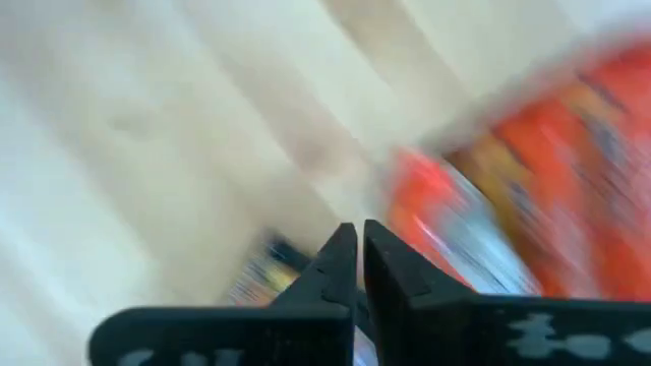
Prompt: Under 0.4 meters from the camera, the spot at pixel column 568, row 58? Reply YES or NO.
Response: YES

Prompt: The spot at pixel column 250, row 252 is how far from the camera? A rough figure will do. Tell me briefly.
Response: Roughly 0.26 meters from the viewpoint.

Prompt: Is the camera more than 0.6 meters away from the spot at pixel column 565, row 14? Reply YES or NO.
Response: NO

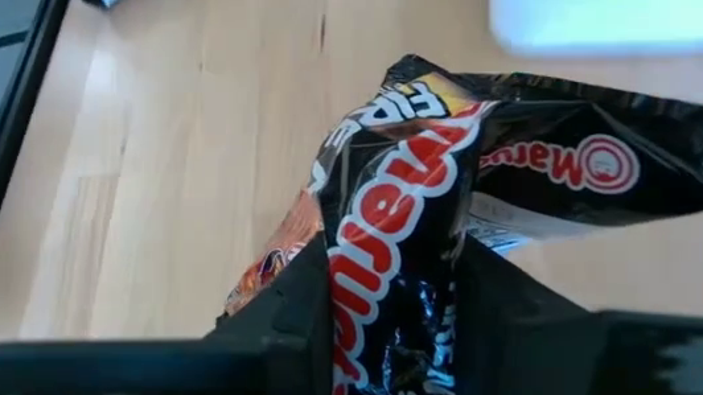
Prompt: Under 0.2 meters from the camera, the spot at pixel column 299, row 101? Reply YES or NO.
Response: NO

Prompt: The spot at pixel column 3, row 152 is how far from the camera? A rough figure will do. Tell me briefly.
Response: Roughly 0.29 meters from the viewpoint.

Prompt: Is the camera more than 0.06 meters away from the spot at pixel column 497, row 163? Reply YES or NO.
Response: YES

